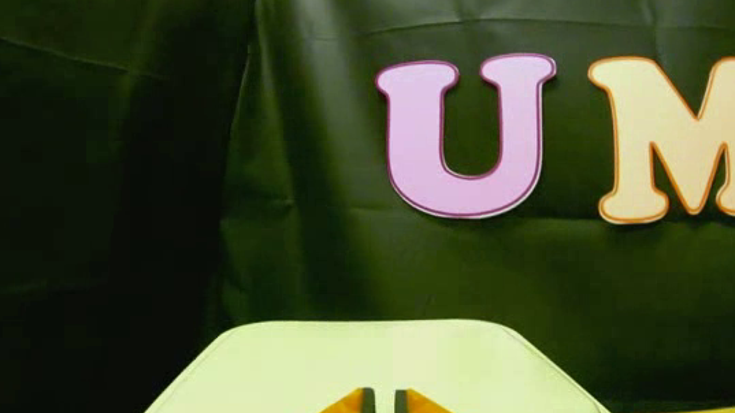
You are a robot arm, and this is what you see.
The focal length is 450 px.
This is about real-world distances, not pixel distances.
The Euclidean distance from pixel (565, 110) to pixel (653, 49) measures 20 cm.
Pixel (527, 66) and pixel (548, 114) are 10 cm apart.
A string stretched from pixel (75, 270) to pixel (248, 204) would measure 40 cm.
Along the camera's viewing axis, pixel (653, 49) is 54 cm out.
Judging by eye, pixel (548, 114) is 62 cm from the camera.
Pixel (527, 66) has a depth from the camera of 63 cm.
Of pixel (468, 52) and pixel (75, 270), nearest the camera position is pixel (75, 270).
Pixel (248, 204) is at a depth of 89 cm.
